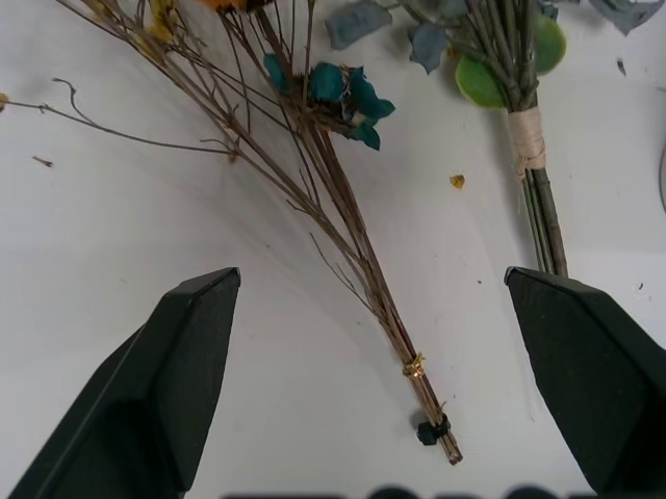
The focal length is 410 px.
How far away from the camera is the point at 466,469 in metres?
0.20

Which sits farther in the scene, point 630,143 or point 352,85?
point 630,143

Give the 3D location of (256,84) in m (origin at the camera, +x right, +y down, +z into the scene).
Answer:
(-0.031, -0.068, 0.167)

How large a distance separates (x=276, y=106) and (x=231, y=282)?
0.10 m

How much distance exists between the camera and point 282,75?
0.15 m

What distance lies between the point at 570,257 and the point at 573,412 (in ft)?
0.47

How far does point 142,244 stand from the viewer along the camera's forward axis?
0.548 ft

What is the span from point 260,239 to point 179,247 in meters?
0.03

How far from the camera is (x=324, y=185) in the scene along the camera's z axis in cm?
17.3

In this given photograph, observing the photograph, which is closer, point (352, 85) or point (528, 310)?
point (528, 310)

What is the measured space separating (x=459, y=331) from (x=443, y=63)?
0.404 ft

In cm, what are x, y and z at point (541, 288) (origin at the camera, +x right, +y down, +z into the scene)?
(4.5, 0.8, 8.8)

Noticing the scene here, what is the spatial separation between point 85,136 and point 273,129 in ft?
0.24

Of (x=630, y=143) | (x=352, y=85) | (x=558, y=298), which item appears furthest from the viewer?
(x=630, y=143)

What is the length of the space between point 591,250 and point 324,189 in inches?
5.37

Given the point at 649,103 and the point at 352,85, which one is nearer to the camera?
the point at 352,85

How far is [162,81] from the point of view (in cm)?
16.3

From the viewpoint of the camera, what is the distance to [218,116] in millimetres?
167

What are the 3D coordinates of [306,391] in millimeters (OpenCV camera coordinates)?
(-12, 62, 182)

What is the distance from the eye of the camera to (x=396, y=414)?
190mm

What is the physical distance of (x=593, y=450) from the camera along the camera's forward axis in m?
0.07

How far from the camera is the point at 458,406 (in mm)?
194

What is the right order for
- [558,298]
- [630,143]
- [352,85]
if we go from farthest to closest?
[630,143]
[352,85]
[558,298]
